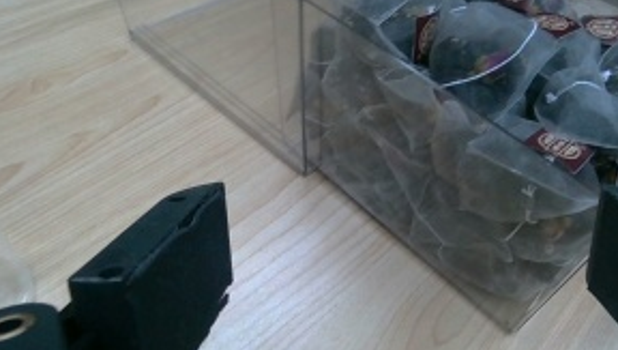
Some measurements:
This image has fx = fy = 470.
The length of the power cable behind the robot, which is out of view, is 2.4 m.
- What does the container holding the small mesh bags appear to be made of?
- It appears to be made of clear plastic.
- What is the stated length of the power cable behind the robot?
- 2.4 m
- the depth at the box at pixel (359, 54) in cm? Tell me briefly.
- Roughly 19.2 centimetres.
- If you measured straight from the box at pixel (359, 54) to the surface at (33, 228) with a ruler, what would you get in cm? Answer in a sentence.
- I get 17.8 centimetres.
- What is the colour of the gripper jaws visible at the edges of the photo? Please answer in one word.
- Black
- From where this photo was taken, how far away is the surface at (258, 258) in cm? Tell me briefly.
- About 22.8 centimetres from the camera.
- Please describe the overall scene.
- A transparent container filled with mesh bags, which have strings and dark red tags, stands on a light surface with a wood-grain pattern. An empty-looking transparent compartment adjoins it on the left. Dark gripper jaws are visible at the left and right edges of the view.
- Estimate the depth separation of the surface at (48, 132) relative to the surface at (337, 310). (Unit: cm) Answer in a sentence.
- The surface at (48, 132) is farther by 7.5 centimetres.
